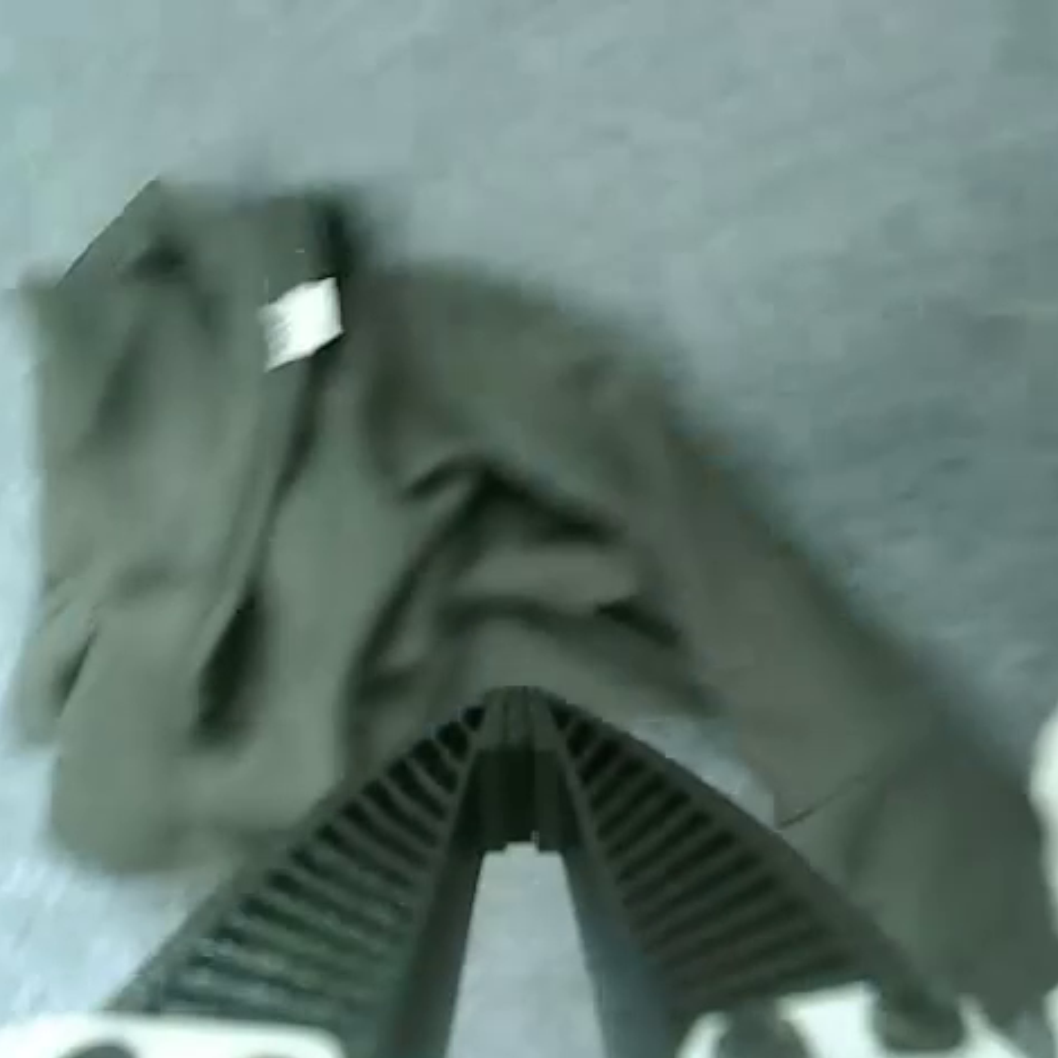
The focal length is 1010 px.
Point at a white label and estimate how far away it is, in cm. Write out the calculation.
Position in the image: (301, 321)
Edges: (265, 333), (336, 310)
Size in pixels = sqrt((336 - 265)^2 + (333 - 310)^2) = 75 px
Physical size: about 1.7 cm
Distance from the camera = focal length * physical size / size in pixels = 1010 * 1.7 / 75 = 22.9 cm
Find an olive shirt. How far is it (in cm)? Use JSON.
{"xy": [450, 506], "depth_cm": 22.7}
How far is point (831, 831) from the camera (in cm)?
22.9
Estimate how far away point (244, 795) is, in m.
0.238
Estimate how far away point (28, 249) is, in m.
0.281
